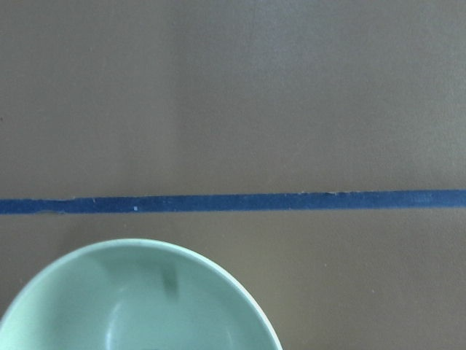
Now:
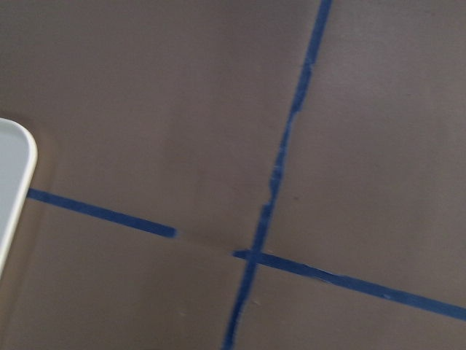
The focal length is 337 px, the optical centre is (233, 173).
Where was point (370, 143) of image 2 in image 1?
[75, 22]
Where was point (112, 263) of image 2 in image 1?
out of view
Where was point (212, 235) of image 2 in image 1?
out of view
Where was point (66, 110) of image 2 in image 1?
out of view
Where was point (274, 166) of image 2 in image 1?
out of view
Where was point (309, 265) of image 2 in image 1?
[32, 198]
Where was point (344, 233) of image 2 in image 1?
[65, 144]
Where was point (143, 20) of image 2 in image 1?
out of view
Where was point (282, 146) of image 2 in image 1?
out of view
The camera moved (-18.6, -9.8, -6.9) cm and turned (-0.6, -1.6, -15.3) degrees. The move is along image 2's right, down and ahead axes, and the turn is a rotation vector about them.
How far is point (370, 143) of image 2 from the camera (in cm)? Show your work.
Same point in image 1: (75, 22)
Lens distortion: small
Without the rotation = (75, 22) rotated by (0.6, 1.6, 15.3) degrees = (131, -16)
Parallax in x = 131 - 370 = -239 px
Pixels from centre = 131 - 233 = -102 px
Depth = (focal length · move right - pixels from centre · move ahead) / parallax = (337 · (-18.6) - (-102) · (-6.9)) / (-239) = (-6268.2 - 703.8) / (-239) = -6972 / (-239) = 29.2 cm
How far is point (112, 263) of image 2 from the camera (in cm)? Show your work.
Same point in image 1: out of view, so can't triangulate
Depth ≈ 30.4 cm
